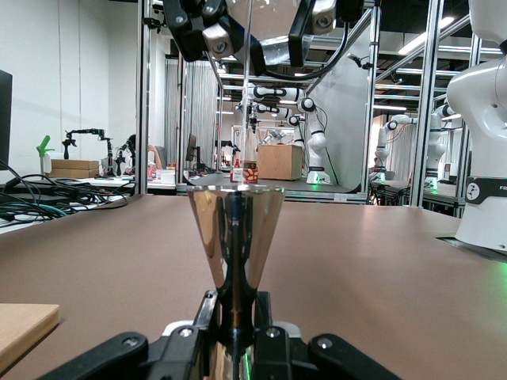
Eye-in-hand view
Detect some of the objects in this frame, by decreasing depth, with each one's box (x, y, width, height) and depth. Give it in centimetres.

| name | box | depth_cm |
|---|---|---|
| brown cardboard box | [51, 159, 48, 11] | 226.9 |
| black monitor | [0, 70, 13, 94] | 97.4 |
| light wooden board | [0, 304, 59, 70] | 25.1 |

